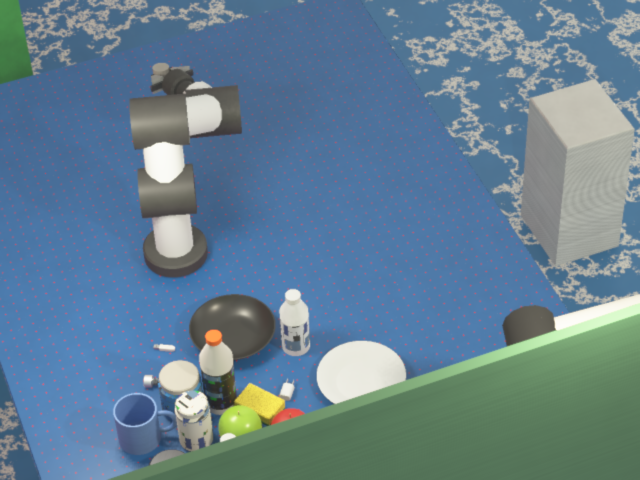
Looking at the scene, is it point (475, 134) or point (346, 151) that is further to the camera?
point (475, 134)

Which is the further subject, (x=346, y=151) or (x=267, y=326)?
(x=346, y=151)

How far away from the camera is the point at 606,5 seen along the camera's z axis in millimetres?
5406

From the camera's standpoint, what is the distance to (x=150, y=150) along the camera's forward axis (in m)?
3.479

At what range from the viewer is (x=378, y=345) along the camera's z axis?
11.360 feet

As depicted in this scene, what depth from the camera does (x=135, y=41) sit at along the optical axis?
17.569 ft

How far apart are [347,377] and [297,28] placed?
1112 mm

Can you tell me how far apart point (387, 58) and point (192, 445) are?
4.045 feet

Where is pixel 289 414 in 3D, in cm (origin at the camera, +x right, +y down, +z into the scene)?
(-5.8, 33.4, 328.4)

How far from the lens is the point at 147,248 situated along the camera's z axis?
143.87 inches

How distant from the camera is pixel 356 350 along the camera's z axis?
136.45 inches

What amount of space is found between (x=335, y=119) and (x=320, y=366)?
760 mm

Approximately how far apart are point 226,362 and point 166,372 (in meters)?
0.128

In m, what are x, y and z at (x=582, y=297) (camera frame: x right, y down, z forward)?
(0.697, 0.153, 4.558)

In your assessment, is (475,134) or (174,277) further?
(475,134)

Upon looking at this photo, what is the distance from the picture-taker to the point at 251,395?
337.8 centimetres

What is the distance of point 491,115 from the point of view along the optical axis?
5066 millimetres
